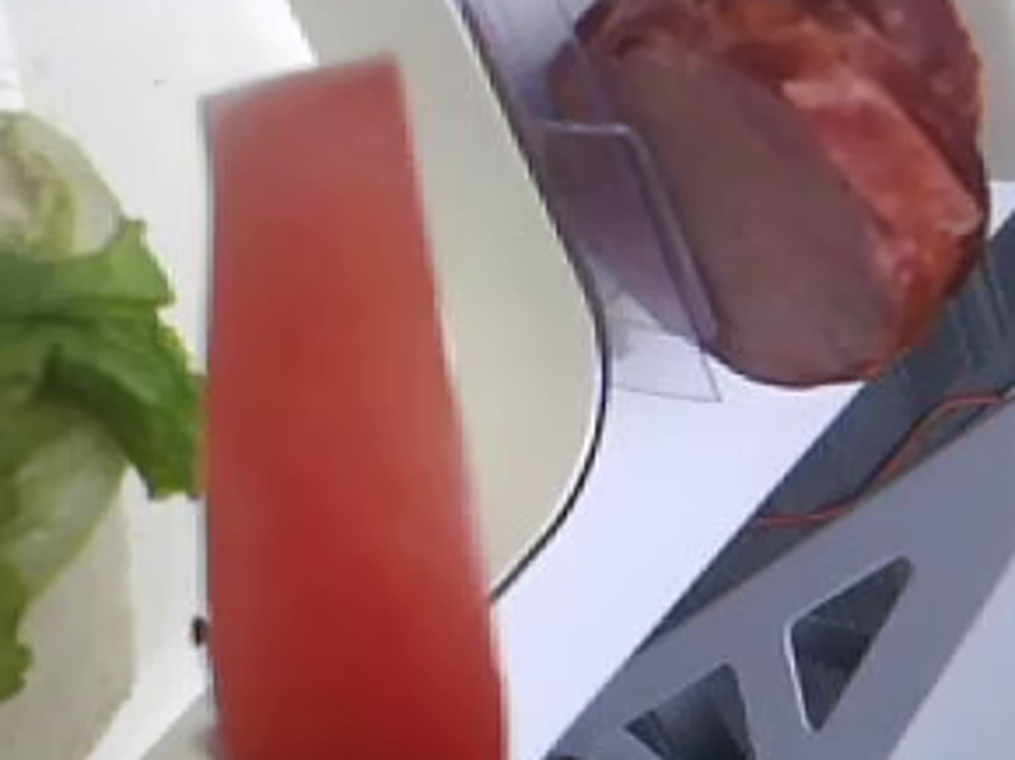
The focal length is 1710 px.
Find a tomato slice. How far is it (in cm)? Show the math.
Location: (355, 670)
Edges: (215, 664), (491, 641)
Size in the image = sqrt((491 - 215)**2 + (664 - 641)**2) = 277 px
Physical size ~ 1.6 cm
Depth = focal length * physical size / size in the image = 1710 * 1.6 / 277 = 9.9 cm
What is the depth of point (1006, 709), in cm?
44.7
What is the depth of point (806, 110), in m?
0.221
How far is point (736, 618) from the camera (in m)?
0.478
